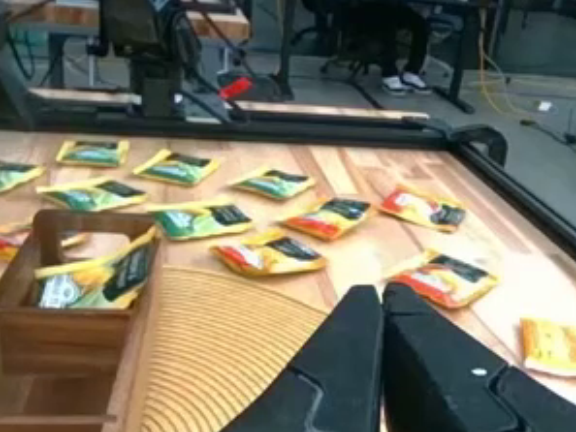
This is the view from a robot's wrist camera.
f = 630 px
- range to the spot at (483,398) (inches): 2.6
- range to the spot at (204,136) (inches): 29.4
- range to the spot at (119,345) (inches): 12.9
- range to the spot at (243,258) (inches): 18.7
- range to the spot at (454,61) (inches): 165.3
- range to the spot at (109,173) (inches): 24.6
